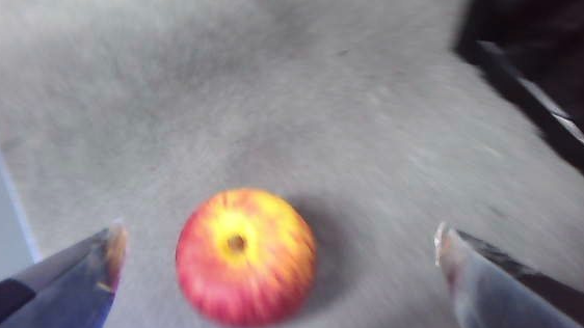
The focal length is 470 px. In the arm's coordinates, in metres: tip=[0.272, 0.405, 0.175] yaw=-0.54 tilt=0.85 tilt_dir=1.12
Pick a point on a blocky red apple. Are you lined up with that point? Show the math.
Blocky red apple: at (245, 257)
Where the gripper would land if lowered straight down: (302, 299)
Error right in the picture ≈ -0.026 m
Error up in the picture ≈ 0.016 m
Picture right, in the arm's axes = (cos(yaw), sin(yaw)) = (cos(-0.54), sin(-0.54)) = (0.858, -0.514)
Picture up, in the arm's axes = (-sin(yaw), cos(yaw)) = (0.514, 0.858)
Move = error right × picture right + error up × picture up = -0.026 × (0.858, -0.514) + 0.016 × (0.514, 0.858) = (-0.014, 0.027) m
Target = tip + move = (0.272, 0.405) + (-0.014, 0.027) = (0.258, 0.432) m
Distance to move = √((-0.014)² + 0.027²) = 0.030 m
Lined up (within 0.02 m)? 0.030 ≥ 0.02, so no
